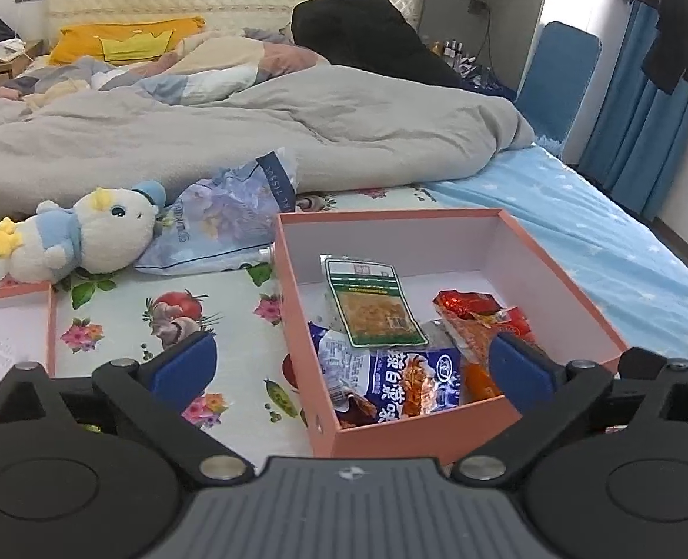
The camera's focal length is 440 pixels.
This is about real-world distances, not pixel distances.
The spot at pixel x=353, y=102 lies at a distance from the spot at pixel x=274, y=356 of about 67.3 cm.
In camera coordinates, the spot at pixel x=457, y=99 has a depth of 98.3 cm.
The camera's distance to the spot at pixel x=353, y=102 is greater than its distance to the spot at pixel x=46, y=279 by 47.5 cm.
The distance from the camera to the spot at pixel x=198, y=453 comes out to 6.5 cm.
